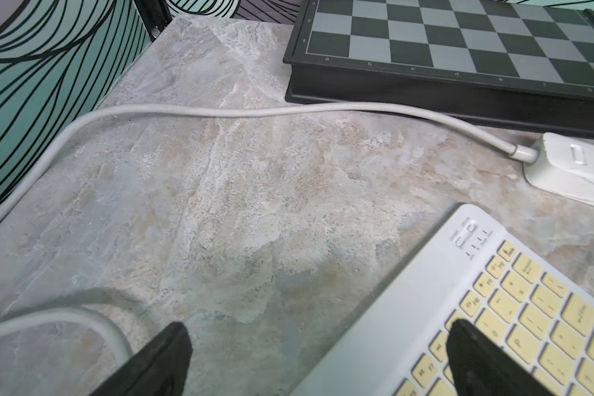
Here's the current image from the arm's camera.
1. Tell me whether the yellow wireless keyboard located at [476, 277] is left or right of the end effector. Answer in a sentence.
Compared with the jaws, the yellow wireless keyboard located at [476, 277] is off to the right.
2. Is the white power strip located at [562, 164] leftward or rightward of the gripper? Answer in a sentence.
To grasp the white power strip located at [562, 164], the jaws have to slide right.
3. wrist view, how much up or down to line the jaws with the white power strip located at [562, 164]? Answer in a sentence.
Seen from the wrist camera, the white power strip located at [562, 164] sits off the gripper axis vertically, at 0.7 centimetres up.
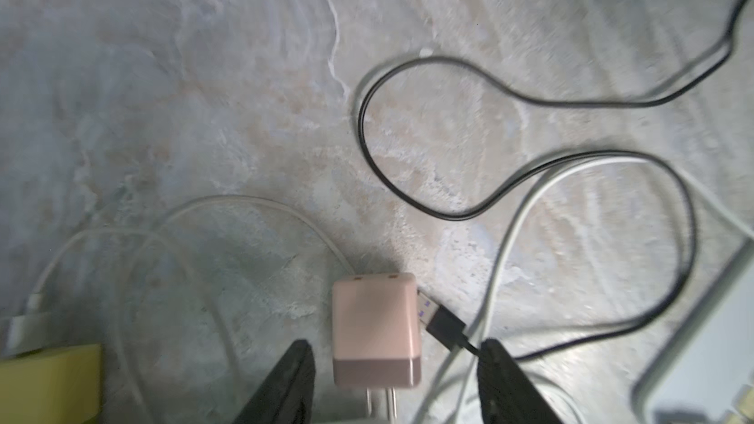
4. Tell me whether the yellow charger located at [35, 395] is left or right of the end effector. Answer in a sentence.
Compared with the jaws, the yellow charger located at [35, 395] is off to the left.
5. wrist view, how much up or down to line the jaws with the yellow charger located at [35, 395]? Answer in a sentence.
Seen from the wrist camera, the yellow charger located at [35, 395] sits off the gripper axis vertically, at 5.3 centimetres down.
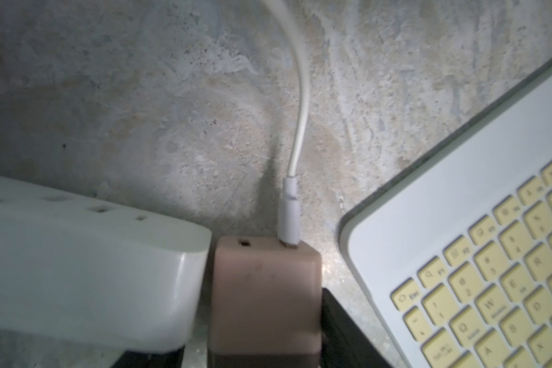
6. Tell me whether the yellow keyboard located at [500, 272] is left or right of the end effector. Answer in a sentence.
Compared with the jaws, the yellow keyboard located at [500, 272] is off to the right.
